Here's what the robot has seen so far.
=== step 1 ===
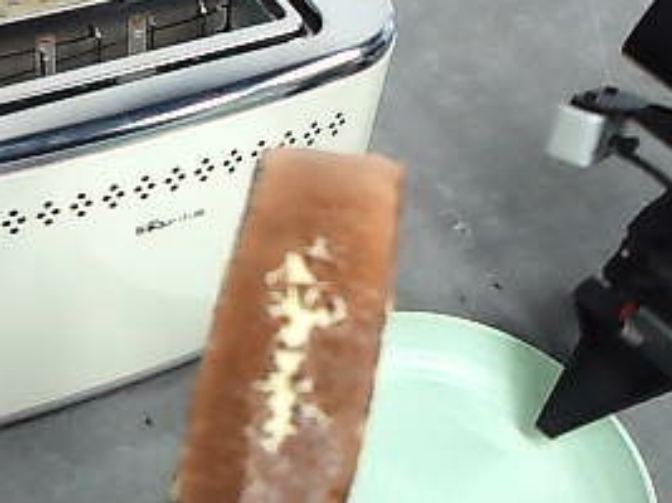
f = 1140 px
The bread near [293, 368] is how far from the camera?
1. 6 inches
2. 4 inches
2. 4 inches

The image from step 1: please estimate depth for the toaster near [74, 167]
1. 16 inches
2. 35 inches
1. 16 inches

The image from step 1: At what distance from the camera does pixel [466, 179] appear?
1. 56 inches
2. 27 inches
2. 27 inches

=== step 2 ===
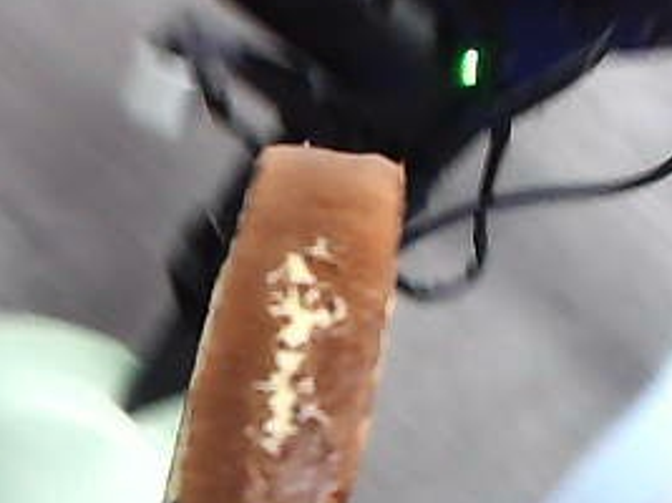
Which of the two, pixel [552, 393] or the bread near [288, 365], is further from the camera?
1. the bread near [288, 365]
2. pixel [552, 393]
2. pixel [552, 393]

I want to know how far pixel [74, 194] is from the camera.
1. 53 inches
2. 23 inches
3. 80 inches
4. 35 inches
2. 23 inches

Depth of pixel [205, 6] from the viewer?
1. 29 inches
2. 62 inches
1. 29 inches

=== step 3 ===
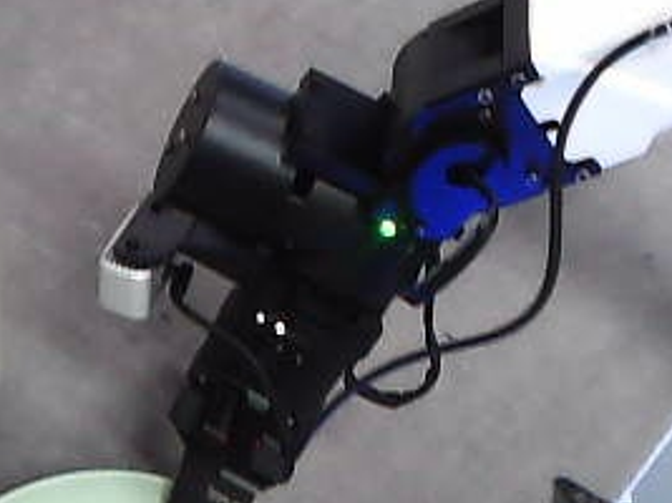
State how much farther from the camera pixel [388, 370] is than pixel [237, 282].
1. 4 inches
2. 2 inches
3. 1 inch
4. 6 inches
4. 6 inches

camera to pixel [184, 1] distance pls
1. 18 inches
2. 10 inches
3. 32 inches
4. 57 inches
3. 32 inches

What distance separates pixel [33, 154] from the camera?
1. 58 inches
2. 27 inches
2. 27 inches

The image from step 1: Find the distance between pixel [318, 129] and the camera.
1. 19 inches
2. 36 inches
1. 19 inches

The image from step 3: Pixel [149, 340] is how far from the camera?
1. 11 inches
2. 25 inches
2. 25 inches

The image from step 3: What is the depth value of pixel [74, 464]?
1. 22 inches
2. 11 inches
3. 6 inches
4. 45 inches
1. 22 inches

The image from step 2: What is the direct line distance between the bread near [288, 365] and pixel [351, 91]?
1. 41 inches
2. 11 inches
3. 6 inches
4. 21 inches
2. 11 inches

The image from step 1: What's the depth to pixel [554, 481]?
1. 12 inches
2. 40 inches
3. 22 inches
3. 22 inches

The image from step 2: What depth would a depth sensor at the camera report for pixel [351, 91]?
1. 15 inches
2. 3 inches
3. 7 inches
1. 15 inches

